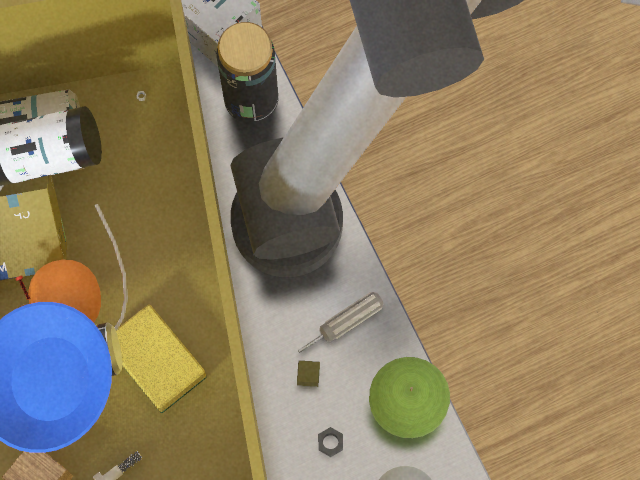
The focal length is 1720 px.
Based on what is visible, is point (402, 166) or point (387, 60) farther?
point (402, 166)

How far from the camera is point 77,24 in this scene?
5.806 feet

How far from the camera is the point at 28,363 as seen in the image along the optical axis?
5.517 ft

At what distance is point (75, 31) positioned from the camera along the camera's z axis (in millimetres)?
1785

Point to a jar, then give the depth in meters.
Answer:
(247, 72), 1.755 meters

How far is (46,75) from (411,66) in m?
0.63

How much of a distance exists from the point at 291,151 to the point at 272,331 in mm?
273

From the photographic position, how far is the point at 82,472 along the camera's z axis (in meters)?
1.79

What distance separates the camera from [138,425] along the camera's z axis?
180.3 cm

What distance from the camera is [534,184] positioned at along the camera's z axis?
2.65 m

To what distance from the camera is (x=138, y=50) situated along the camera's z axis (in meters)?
1.86

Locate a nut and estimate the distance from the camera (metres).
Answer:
(326, 434), 1.789 metres

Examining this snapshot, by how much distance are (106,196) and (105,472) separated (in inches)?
11.83

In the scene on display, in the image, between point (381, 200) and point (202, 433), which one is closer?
point (202, 433)

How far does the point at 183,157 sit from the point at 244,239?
12.8cm

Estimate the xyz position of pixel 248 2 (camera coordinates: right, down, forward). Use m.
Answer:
(-0.077, -0.255, 1.855)

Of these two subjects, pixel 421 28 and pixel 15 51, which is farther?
pixel 15 51

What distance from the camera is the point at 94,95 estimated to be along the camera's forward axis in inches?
75.03

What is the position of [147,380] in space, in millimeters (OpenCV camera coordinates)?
(-179, 145, 1786)
